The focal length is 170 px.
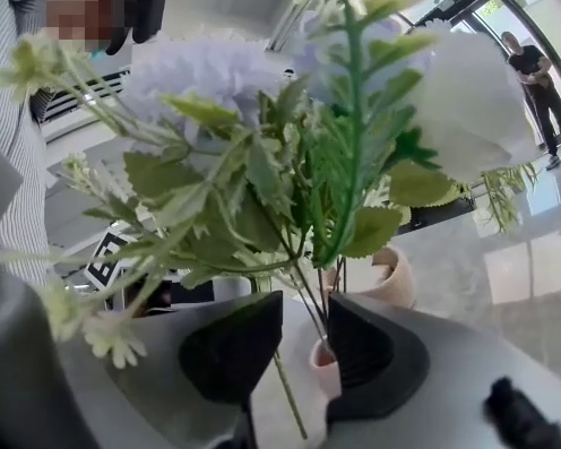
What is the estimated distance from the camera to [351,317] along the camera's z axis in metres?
0.108

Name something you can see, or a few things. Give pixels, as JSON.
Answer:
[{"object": "small pink vase", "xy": [325, 364]}]

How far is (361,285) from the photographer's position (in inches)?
11.07

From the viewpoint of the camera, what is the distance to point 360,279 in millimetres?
293

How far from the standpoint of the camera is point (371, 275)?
293mm
